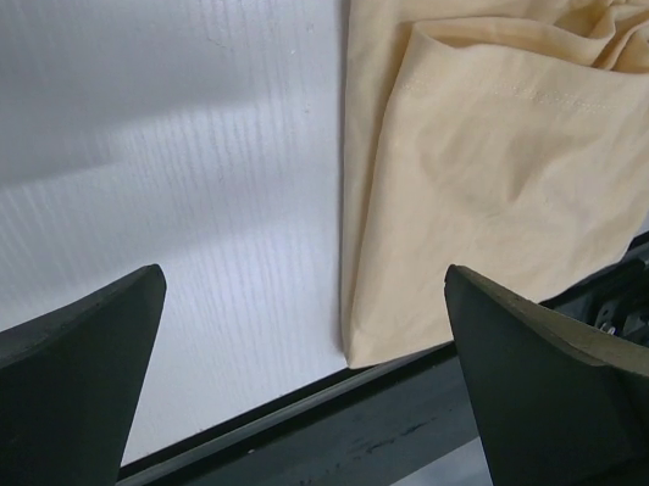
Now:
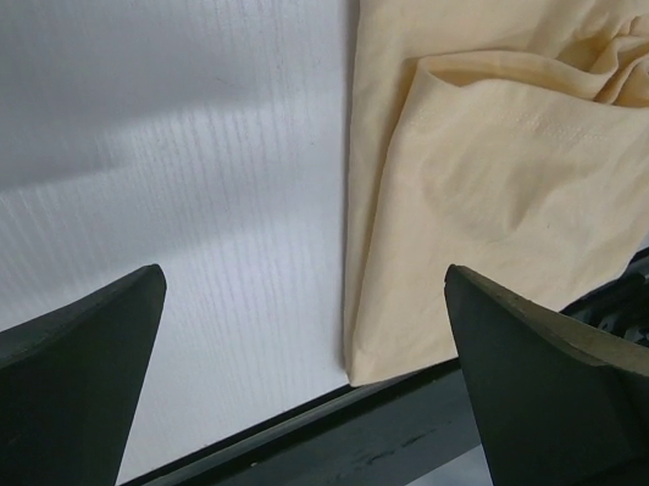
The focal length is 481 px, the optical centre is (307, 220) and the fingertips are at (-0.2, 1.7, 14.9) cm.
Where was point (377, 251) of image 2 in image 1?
[374, 224]
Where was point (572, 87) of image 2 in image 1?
[570, 53]
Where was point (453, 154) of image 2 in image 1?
[450, 123]
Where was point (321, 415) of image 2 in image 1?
[320, 402]
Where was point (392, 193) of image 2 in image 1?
[388, 161]
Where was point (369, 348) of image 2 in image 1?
[368, 328]
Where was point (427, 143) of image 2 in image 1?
[423, 110]
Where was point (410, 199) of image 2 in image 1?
[407, 168]
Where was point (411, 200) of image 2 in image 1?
[408, 169]
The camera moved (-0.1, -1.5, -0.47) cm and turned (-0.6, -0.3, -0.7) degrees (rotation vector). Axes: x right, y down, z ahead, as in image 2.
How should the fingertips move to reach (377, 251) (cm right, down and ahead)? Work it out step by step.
Match in image 1: (374, 224)
Lens distortion: small
With the camera's turn undone = (374, 224) rotated by (0.6, 0.3, 0.7) degrees = (377, 220)
Disparity in y = 220 − 251 = -31 px
Pixels from centre = 220 − 220 = 0 px
Depth = (focal length × move down − pixels from centre × move ahead) ÷ disparity = (481 × (-1.5) − 0 × (-0.47)) ÷ (-31) = (-721.5 − 0) ÷ (-31) = -721.5 ÷ (-31) = 23.3 cm
Right of the camera = (x − centre x) × depth ÷ focal length = (377 − 307) × 23.3 ÷ 481 = 3.4 cm
Down from the camera = (y − centre y) × depth ÷ focal length = (251 − 220) × 23.3 ÷ 481 = 1.5 cm
Offset = (right, down, depth) − fingertips = (3.4, 1.5, 23.3) − (-0.2, 1.7, 14.9) = (3.6, -0.2, 8.4) cm
Between the fingers? no
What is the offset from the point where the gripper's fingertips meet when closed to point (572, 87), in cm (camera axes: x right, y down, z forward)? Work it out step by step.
Match in image 1: (570, 53)
Lens distortion: small
With the camera's turn undone = (570, 53) rotated by (0.6, 0.3, 0.7) degrees = (576, 50)
Disparity in y = 50 − 87 = -37 px
Pixels from centre = 50 − 220 = -170 px
Depth = (focal length × move down − pixels from centre × move ahead) ÷ disparity = (481 × (-1.5) − (-170) × (-0.47)) ÷ (-37) = (-721.5 − 79.9) ÷ (-37) = -801.4 ÷ (-37) = 21.7 cm
Right of the camera ≈ 12.1 cm
Down from the camera ≈ -6.1 cm
Offset = (right, down, depth) − fingertips = (12.1, -6.1, 21.7) − (-0.2, 1.7, 14.9) = (12.3, -7.8, 6.8) cm
Between the fingers? no
